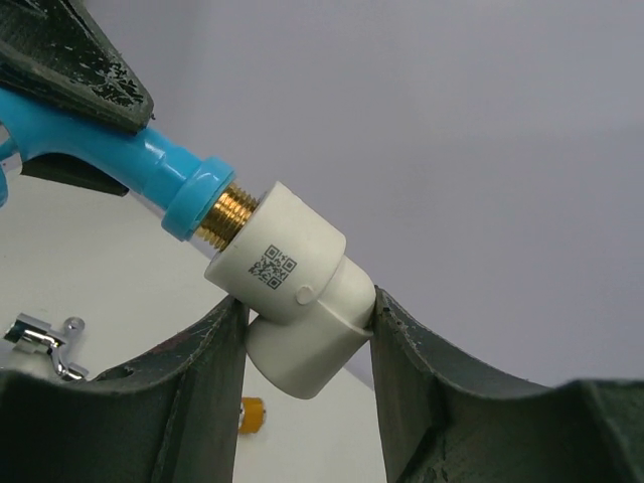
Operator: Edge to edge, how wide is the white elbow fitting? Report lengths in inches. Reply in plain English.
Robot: Around 2.1 inches across.
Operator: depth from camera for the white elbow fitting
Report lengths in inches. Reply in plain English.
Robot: 4.7 inches.
